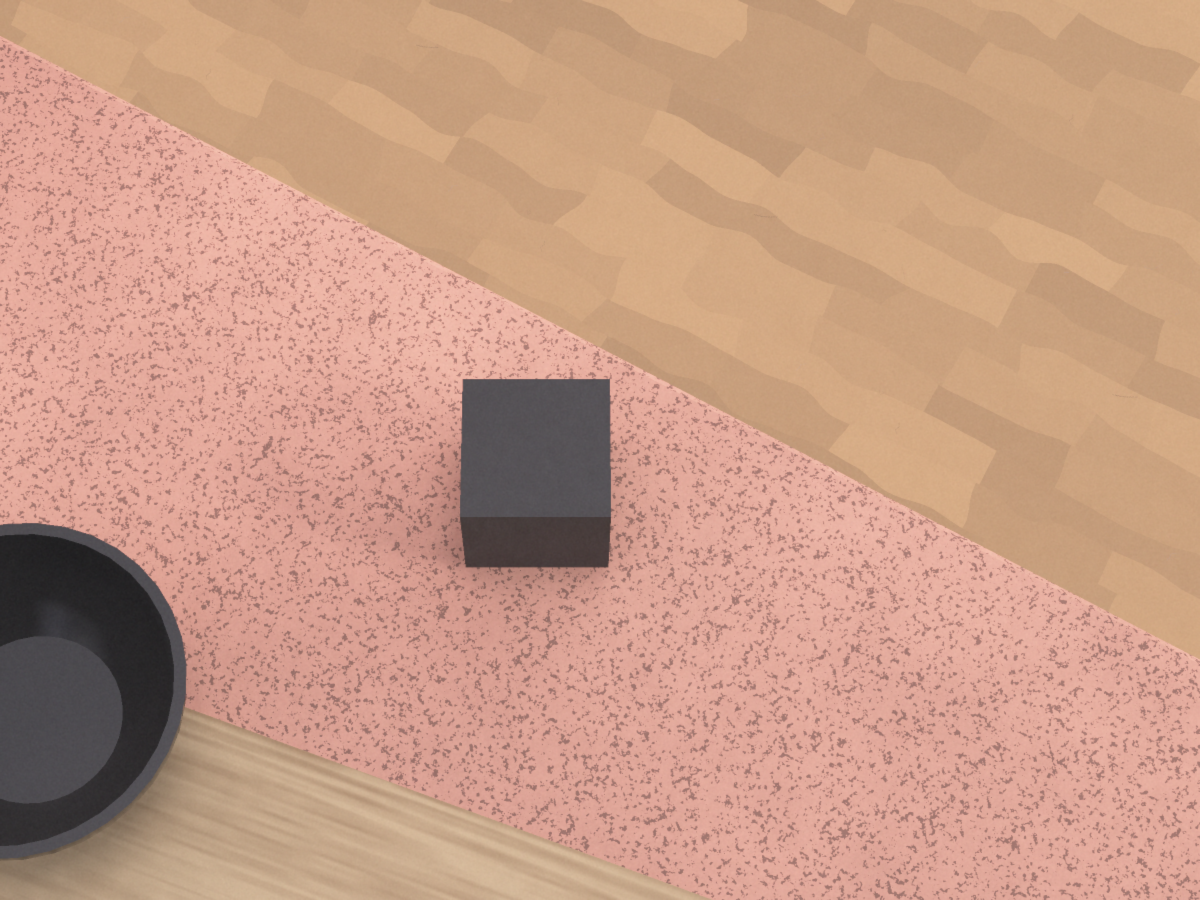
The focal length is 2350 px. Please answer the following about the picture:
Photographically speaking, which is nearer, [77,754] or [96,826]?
[96,826]

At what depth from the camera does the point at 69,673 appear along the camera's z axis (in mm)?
599

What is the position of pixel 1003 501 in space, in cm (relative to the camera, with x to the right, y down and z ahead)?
(26.7, 3.4, 155.4)

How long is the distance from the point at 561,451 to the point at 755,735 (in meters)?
0.089

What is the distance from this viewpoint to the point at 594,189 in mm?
1638

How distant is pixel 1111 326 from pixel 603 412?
1071mm

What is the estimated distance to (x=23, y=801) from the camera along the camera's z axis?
58.7 cm

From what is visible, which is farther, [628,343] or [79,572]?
[628,343]

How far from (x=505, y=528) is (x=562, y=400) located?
3.6cm

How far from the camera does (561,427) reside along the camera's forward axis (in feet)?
1.940

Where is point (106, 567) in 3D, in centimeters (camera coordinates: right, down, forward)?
(-12.3, 2.9, 58.7)

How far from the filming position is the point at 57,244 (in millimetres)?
651

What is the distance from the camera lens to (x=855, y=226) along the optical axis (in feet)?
5.348

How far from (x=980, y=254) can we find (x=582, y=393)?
1069 mm

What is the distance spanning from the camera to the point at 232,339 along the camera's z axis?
641mm

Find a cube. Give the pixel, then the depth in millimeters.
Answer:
[535,473], 587 millimeters

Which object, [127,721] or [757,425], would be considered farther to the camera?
[757,425]

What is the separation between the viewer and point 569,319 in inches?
62.98
